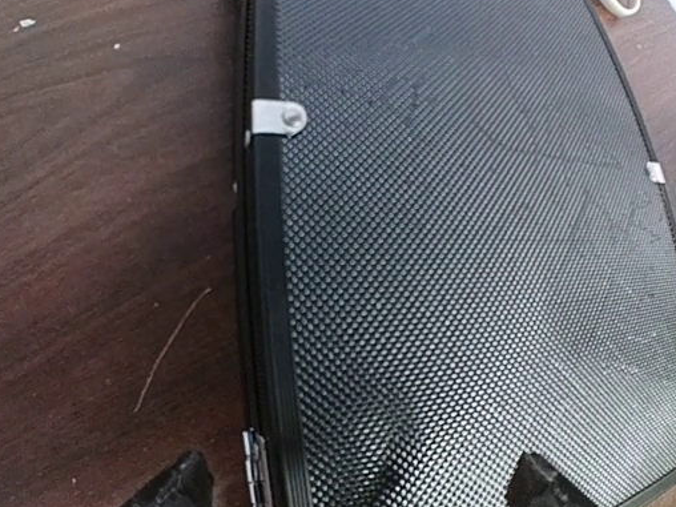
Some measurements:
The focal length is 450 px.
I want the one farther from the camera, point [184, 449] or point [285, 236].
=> point [184, 449]
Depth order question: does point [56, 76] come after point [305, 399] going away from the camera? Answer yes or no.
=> yes
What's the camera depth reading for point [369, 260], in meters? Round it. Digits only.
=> 0.12
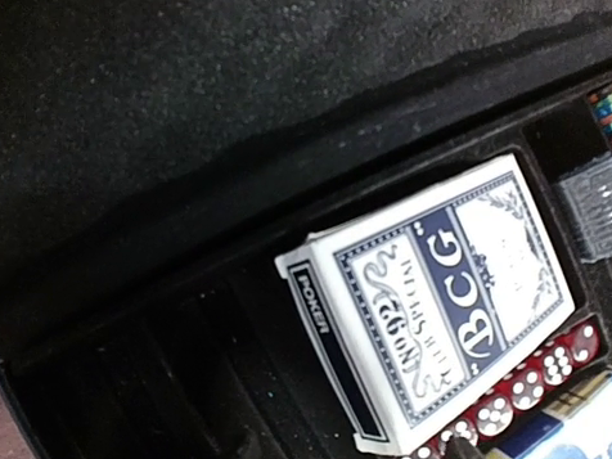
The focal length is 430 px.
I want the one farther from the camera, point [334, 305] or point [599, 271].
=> point [599, 271]
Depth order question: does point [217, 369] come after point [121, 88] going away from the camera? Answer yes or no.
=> yes
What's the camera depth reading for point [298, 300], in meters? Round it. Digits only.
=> 0.12
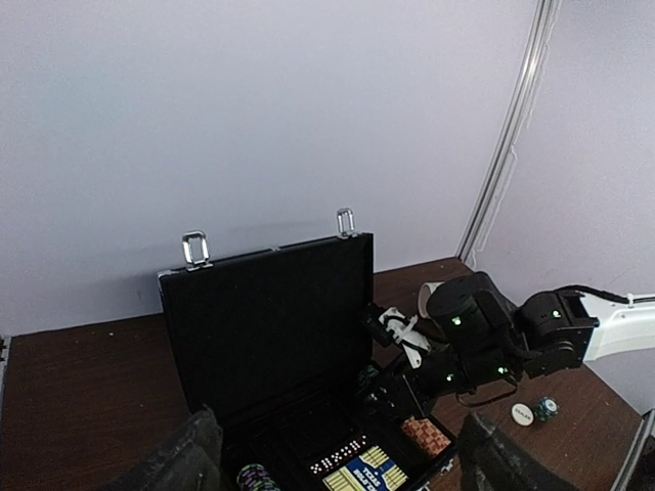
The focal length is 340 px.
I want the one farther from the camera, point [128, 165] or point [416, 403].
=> point [128, 165]
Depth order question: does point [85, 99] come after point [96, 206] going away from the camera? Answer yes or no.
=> no
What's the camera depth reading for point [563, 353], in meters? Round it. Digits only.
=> 0.27
